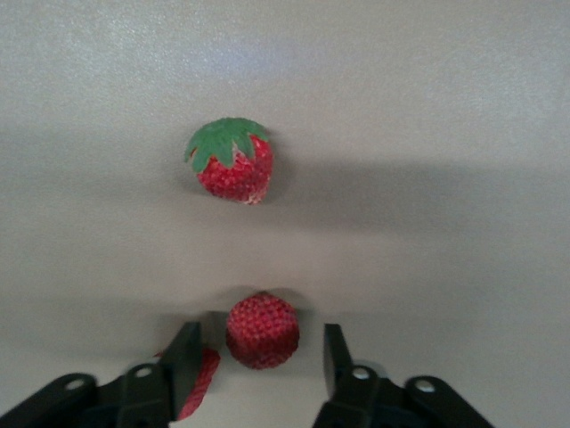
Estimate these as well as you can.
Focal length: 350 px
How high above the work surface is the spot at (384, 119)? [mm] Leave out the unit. 0
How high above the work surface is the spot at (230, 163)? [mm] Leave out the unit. 30
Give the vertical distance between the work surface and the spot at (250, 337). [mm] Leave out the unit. 20
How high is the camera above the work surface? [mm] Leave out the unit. 146
